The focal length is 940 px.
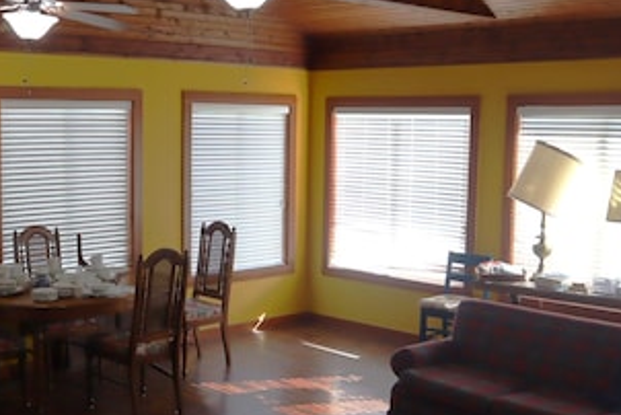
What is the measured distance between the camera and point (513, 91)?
7573 millimetres

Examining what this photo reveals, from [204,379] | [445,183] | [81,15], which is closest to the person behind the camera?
[81,15]

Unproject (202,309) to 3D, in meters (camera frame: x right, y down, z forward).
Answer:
(-0.81, 0.77, 7.02)

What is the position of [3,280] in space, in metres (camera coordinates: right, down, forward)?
(-2.02, 0.48, 6.03)

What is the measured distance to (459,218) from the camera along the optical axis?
316 inches

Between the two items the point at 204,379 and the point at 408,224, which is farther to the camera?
the point at 408,224

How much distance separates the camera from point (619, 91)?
698 centimetres

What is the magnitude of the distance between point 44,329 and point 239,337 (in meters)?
2.46

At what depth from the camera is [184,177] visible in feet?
25.8

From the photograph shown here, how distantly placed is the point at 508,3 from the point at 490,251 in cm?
201

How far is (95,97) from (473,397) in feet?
12.1

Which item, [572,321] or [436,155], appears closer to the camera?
[572,321]

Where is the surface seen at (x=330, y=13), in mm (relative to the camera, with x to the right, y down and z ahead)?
(154, -1617, 7895)

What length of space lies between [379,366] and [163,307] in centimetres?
216

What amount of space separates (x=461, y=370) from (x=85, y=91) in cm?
348

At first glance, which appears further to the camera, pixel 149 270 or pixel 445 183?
pixel 445 183

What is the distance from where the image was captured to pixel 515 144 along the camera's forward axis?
7.58m

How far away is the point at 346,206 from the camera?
29.1ft

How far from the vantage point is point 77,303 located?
228 inches

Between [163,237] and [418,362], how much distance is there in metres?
2.89

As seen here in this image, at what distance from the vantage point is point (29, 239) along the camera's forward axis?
6.77m

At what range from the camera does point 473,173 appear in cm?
787

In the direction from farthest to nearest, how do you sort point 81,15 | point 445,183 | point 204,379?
point 445,183 → point 204,379 → point 81,15
